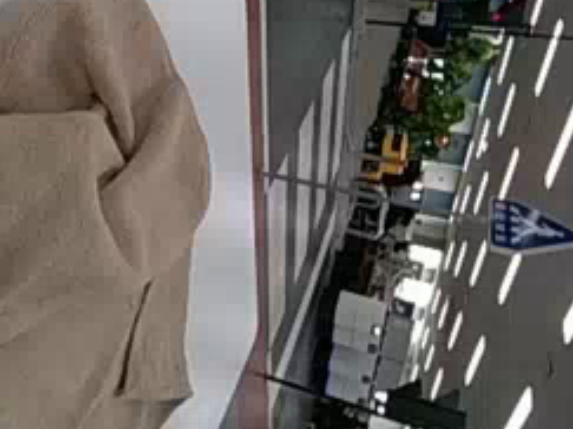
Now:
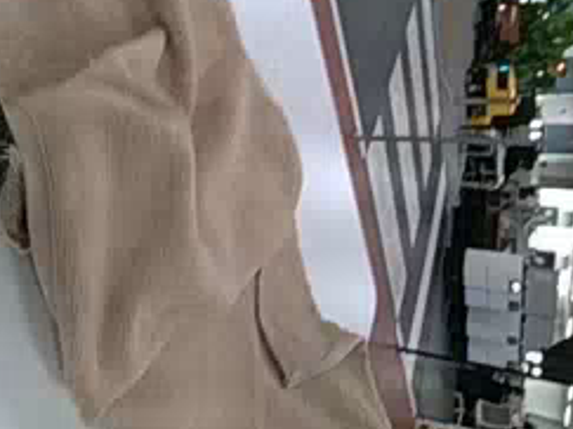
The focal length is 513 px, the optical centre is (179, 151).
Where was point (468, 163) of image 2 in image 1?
[355, 212]
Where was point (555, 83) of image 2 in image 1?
[438, 153]
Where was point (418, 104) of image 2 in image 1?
[322, 152]
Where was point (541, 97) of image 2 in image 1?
[425, 163]
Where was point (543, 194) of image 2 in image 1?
[413, 250]
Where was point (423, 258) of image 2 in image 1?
[302, 294]
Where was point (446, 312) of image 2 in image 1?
[314, 347]
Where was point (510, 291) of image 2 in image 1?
[372, 334]
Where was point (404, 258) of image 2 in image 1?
[285, 292]
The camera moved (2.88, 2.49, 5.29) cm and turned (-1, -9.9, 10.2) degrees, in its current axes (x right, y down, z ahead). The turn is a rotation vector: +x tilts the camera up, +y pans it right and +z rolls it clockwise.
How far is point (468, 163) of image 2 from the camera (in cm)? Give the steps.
Same point in image 1: (355, 212)
Lens distortion: small
With the camera's turn undone = (355, 212) rotated by (1, 9.9, -10.2) degrees = (469, 165)
Parallax in y = 165 - 163 = 2 px, too small to triangulate
Estimated depth ≈ 824.5 cm
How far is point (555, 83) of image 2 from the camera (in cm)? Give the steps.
Same point in image 1: (438, 153)
Lens distortion: small
With the camera's turn undone = (438, 153) rotated by (1, 9.9, -10.2) degrees = (556, 84)
Parallax in x = 556 - 555 = 1 px, too small to triangulate
Estimated depth ≈ 904.9 cm
